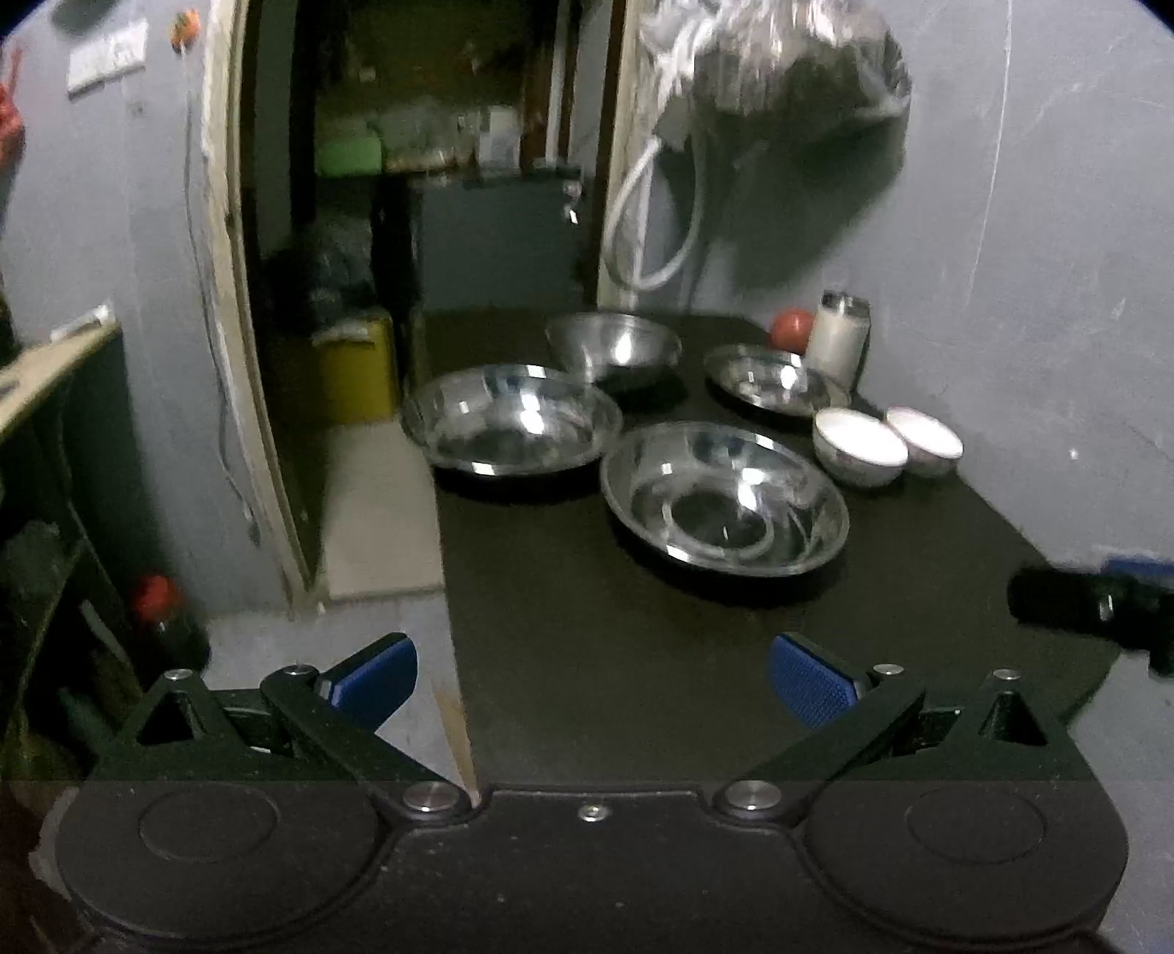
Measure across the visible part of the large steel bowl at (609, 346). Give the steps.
Real size ≈ 12.1 cm
Opposite edges: (552, 348), (679, 357)
Size in pixels = √((679 - 552)² + (357 - 348)²) = 127 px
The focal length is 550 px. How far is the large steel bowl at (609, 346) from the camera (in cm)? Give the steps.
Depth = focal length × real size / size in pixels = 550 × 12.1 / 127 = 52.4 cm
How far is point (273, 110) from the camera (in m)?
1.310
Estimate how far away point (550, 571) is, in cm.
31.6
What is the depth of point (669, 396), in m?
0.527
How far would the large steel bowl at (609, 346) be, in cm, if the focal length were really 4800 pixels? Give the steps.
Depth = focal length × real size / size in pixels = 4800 × 12.1 / 127 = 457.3 cm
